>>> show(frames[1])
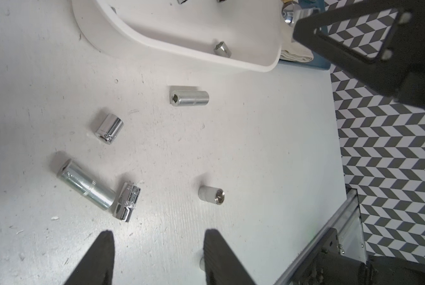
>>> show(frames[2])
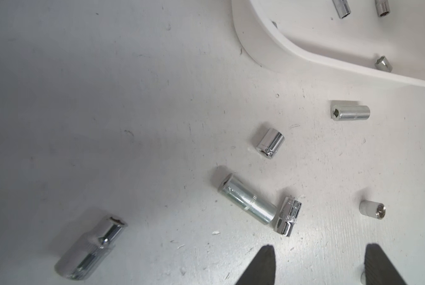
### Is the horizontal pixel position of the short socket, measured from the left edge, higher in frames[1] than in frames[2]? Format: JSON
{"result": "no"}

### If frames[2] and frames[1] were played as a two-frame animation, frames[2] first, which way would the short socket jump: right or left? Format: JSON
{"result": "left"}

